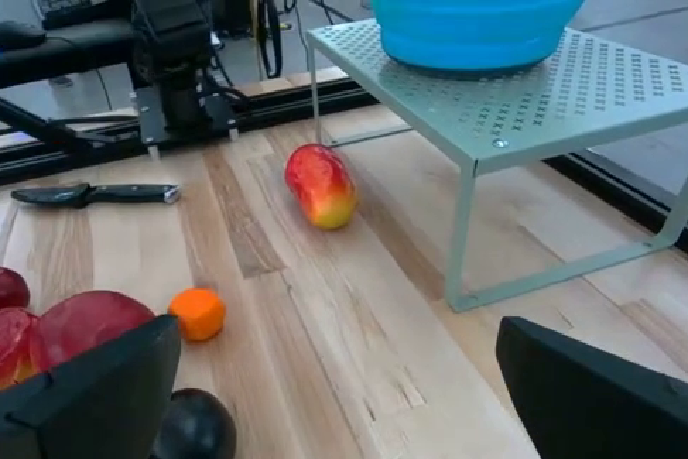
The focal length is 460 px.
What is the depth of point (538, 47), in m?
0.333
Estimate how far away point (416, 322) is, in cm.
35.1
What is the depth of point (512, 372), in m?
0.101
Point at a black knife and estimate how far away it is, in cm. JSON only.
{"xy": [75, 197], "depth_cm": 50.7}
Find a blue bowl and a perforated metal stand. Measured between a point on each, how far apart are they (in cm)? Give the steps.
Blue bowl: at (442, 34), depth ≈ 32.2 cm
Perforated metal stand: at (605, 93), depth ≈ 31.9 cm
Difference in the image plane ≈ 12.1 cm
Depth difference = 32.2 - 31.9 = 0.3 cm
Straight-line distance = √(difference in the image plane² + depth difference²) = √(12.1² + 0.3²) = 12.1 cm
